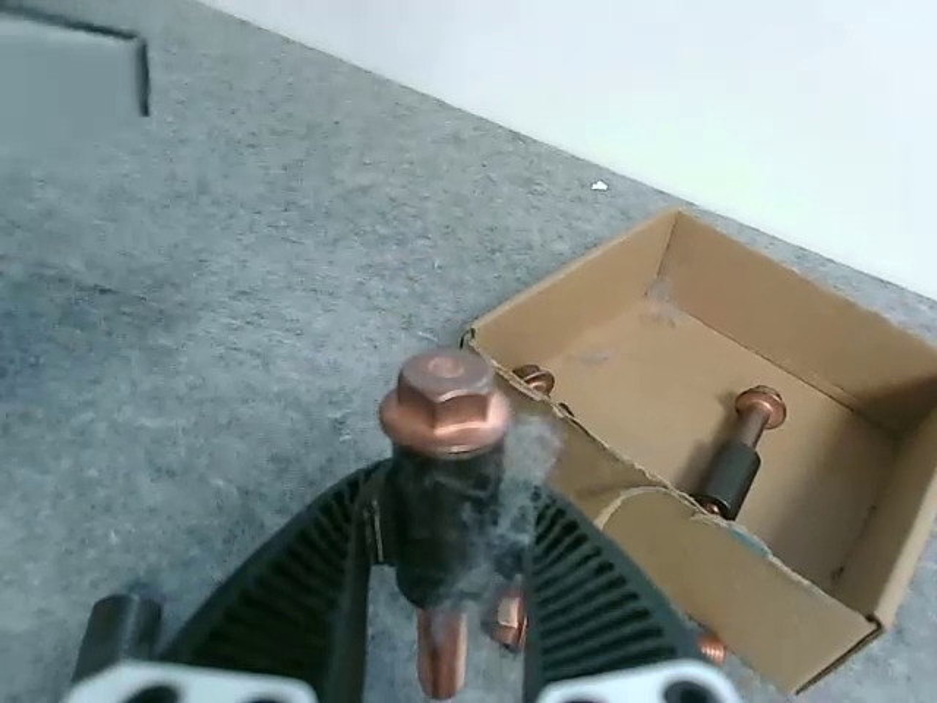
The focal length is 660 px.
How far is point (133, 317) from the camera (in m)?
0.285
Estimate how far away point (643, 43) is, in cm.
41.8
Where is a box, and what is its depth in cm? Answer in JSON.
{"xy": [671, 318], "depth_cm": 34.4}
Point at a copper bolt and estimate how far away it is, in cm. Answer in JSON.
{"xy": [444, 410], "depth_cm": 9.3}
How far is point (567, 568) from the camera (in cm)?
9.7
